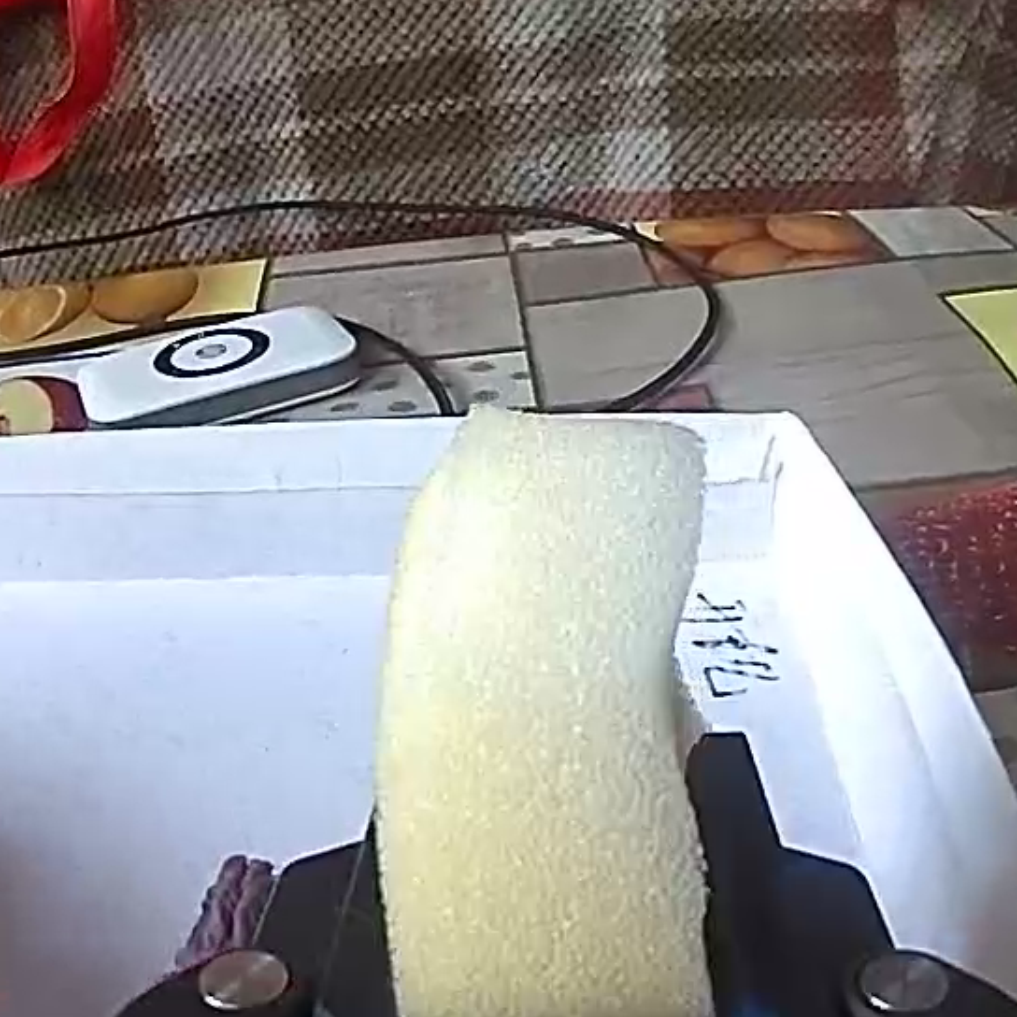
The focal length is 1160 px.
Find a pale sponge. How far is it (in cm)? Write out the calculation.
Position in the image: (535, 821)
Edges: (376, 753), (677, 746)
Size in the image = √((677 - 376)² + (753 - 746)²) = 301 px
Actual size ≈ 2.4 cm
Depth = focal length × actual size / size in the image = 1160 × 2.4 / 301 = 9.2 cm
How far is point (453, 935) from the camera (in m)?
0.08
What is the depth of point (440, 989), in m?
0.08
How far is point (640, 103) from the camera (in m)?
0.57
